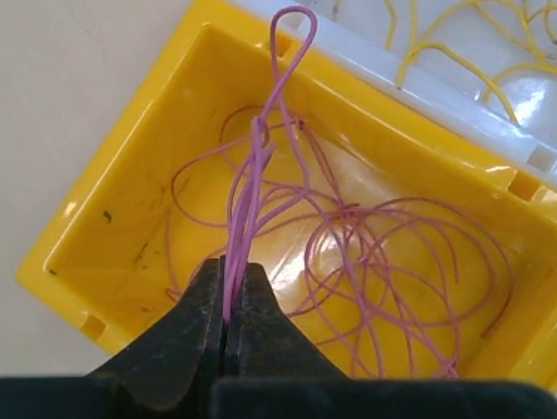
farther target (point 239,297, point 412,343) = Point 412,343.
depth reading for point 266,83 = 21.3 centimetres.
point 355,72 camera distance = 18.4 centimetres.
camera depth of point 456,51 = 25.3 centimetres.
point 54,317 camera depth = 27.4 centimetres.
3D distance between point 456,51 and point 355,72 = 9.0 centimetres.
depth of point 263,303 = 11.1 centimetres.
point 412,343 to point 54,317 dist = 16.5 centimetres.
